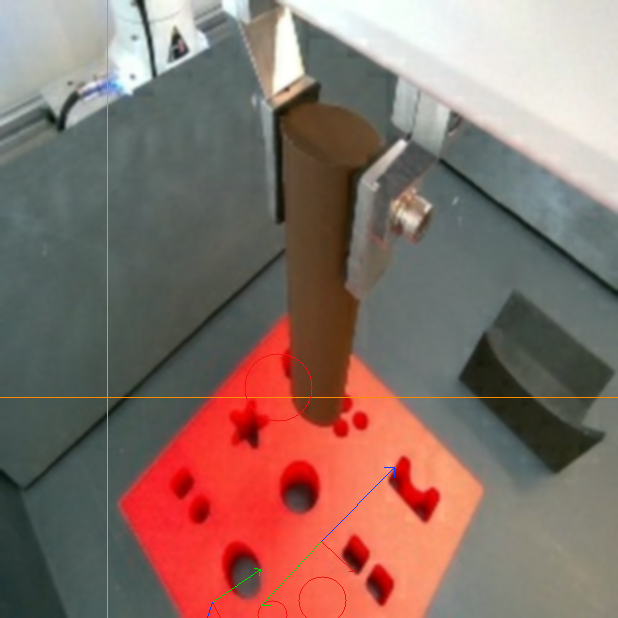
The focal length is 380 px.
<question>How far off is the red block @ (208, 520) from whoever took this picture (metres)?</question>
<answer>About 0.320 m from the camera.</answer>
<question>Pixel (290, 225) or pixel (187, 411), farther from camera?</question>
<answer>Pixel (187, 411) is further.</answer>
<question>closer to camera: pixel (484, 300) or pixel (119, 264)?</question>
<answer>Pixel (119, 264) is nearer the lens.</answer>
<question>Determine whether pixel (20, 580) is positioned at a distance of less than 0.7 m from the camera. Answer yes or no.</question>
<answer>Yes.</answer>
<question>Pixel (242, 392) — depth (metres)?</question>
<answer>0.371 m, roughly.</answer>
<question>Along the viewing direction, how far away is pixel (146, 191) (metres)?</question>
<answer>That's 0.414 m.</answer>
